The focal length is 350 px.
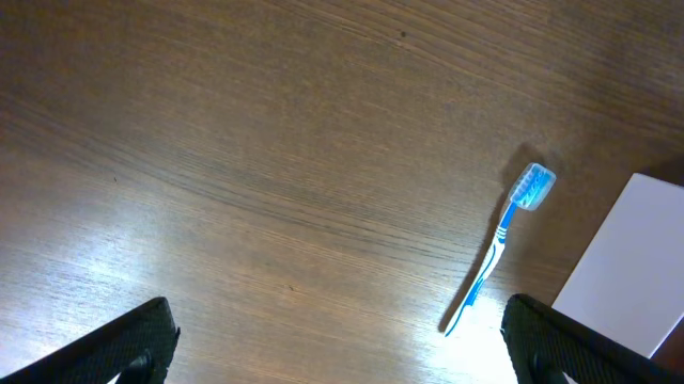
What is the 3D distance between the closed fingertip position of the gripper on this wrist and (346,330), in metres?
0.27

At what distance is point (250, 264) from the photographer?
32.1 cm

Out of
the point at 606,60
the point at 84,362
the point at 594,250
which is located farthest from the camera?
the point at 594,250

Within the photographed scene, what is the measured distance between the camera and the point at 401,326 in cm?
33.9

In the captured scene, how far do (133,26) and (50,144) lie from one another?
0.414 feet

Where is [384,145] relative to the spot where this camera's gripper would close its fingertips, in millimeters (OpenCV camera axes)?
(34, -72, 188)

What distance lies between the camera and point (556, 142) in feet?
0.91

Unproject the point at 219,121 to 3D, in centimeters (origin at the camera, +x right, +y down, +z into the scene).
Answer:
(-10.0, -5.8, 27.9)

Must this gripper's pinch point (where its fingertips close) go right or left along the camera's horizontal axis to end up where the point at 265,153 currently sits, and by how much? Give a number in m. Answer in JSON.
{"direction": "left", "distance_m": 0.063}

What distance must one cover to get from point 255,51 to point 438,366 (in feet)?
1.12

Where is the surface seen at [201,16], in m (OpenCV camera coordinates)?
(-0.105, -0.131, 0.255)

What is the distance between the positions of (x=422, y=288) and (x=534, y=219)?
0.12 metres

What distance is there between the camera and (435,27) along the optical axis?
0.25 m

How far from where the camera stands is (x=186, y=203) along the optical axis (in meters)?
0.30

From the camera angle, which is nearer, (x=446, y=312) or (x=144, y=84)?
(x=144, y=84)

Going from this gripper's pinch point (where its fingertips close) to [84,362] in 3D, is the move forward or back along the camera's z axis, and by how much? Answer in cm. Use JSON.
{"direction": "back", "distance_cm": 3.2}

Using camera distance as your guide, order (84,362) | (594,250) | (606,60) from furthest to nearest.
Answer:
(594,250)
(606,60)
(84,362)

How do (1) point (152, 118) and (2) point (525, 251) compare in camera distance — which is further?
(2) point (525, 251)

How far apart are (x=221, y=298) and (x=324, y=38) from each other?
252mm

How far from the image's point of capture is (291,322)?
0.34 m

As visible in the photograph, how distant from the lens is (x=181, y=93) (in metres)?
0.27

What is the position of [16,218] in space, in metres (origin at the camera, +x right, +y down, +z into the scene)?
(-0.296, 0.023, 0.311)

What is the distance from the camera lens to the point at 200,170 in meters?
0.29

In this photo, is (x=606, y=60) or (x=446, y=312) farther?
(x=446, y=312)

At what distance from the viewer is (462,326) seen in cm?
33.9

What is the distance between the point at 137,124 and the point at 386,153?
0.20m

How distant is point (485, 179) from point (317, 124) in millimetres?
147
